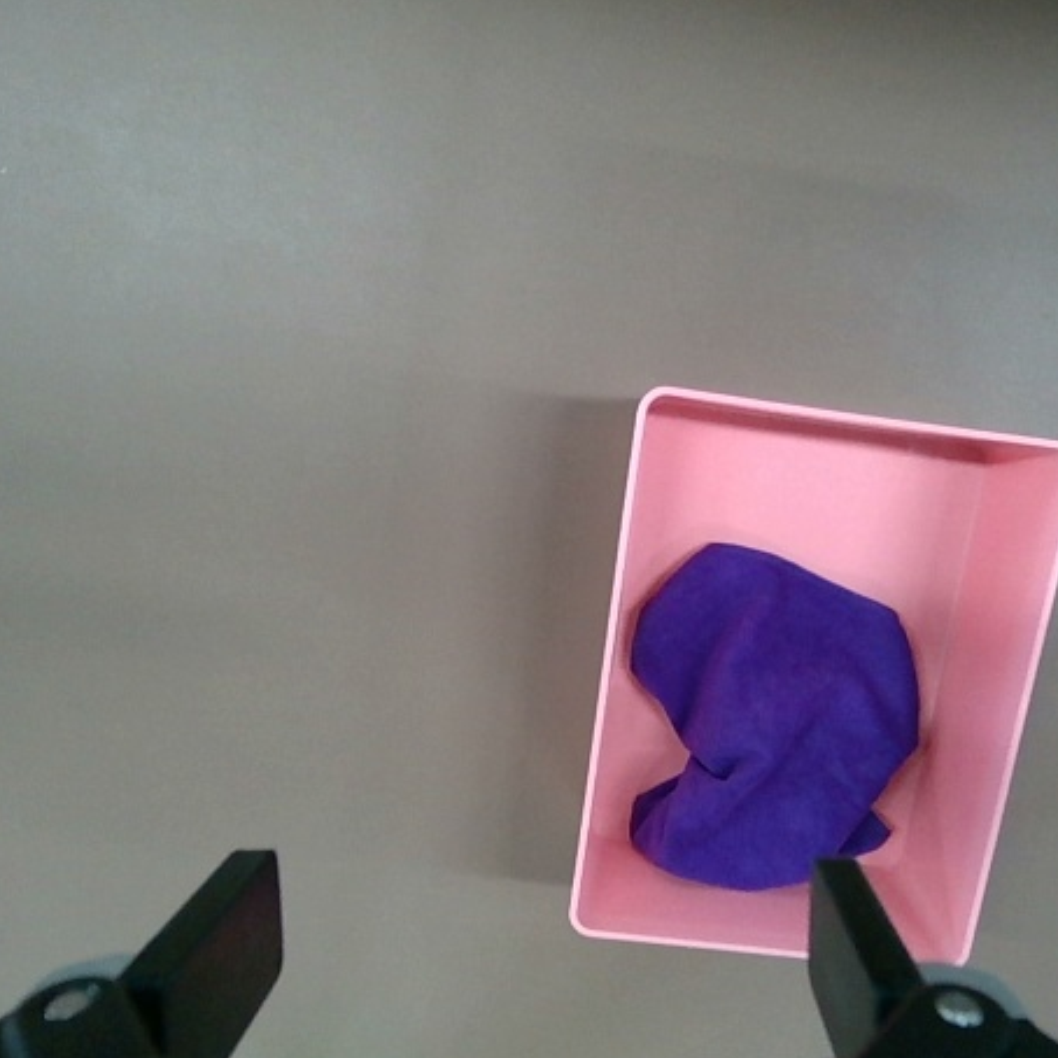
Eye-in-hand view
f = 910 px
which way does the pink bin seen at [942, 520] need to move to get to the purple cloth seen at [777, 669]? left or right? left
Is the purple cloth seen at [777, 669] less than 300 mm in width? yes
